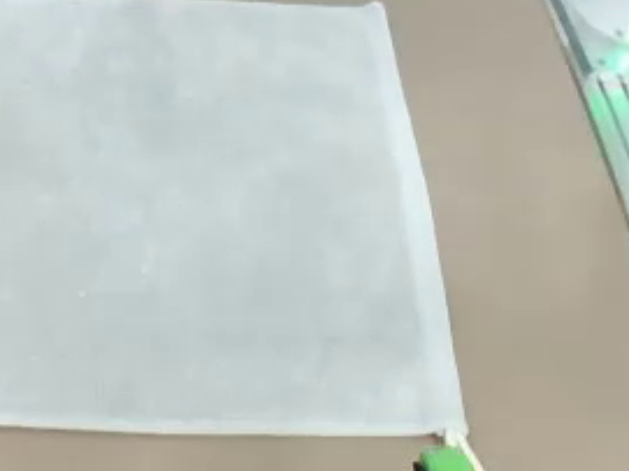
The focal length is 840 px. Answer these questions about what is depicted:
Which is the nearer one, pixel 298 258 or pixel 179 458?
pixel 179 458

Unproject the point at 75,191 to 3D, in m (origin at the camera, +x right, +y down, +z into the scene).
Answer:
(-0.143, -0.027, 0.491)

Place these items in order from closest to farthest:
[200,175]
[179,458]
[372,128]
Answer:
[179,458] < [200,175] < [372,128]

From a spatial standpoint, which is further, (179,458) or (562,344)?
(562,344)

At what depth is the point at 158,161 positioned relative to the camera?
51.4cm

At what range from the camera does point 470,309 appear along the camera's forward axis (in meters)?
0.481

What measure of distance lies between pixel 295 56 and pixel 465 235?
7.18 inches

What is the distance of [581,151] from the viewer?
1.895 feet

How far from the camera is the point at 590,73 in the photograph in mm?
861

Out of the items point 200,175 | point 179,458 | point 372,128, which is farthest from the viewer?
point 372,128

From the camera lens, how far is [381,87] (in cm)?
58.6

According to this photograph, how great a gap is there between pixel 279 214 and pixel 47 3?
259 mm

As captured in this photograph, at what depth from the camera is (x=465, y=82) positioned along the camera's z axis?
60.3 cm

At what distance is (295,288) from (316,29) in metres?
0.235

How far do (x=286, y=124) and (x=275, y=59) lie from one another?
0.066m

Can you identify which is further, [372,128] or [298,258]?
[372,128]

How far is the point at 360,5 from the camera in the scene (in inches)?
25.29

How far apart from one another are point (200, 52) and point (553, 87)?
26.4cm

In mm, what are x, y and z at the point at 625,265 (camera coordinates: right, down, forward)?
(201, 19, 519)

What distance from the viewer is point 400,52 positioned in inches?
24.20

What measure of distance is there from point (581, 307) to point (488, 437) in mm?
111

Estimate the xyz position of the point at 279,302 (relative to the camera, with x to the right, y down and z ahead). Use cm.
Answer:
(-1.9, 3.7, 46.5)

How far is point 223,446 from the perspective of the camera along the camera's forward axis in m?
0.408
